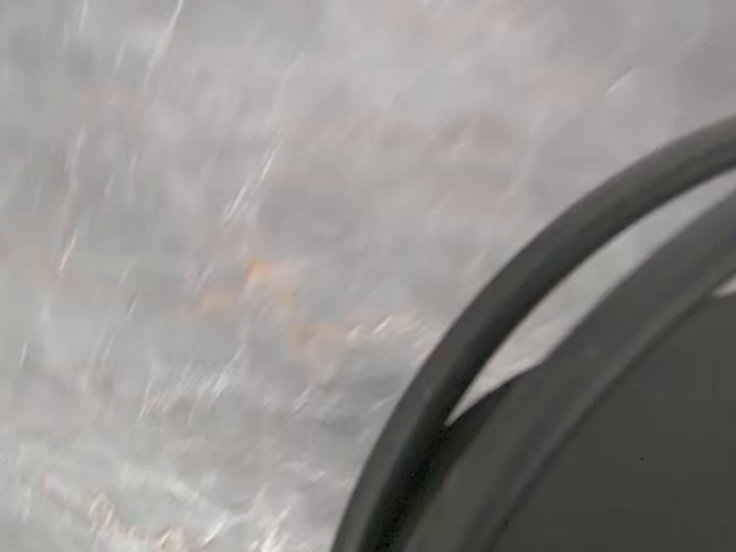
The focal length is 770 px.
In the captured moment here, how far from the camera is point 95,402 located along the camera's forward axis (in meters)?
0.23

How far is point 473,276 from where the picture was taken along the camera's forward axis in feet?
0.87

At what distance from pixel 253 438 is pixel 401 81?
0.13 m

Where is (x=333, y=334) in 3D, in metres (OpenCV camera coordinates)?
(-0.012, 0.018, 0.250)

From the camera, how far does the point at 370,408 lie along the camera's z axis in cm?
24.8

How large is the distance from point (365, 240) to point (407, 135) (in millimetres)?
40

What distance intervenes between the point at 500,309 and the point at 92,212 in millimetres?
184

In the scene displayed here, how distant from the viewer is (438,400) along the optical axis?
9.0 cm

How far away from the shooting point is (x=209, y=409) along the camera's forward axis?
0.777ft

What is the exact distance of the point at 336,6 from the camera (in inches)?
10.89

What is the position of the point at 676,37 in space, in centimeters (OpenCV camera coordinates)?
(11.9, -8.7, 30.5)

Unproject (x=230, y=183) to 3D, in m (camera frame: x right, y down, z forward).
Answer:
(-0.047, -0.028, 0.254)

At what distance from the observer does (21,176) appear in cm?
24.0

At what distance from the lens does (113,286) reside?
239 mm

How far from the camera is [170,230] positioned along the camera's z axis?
246 millimetres
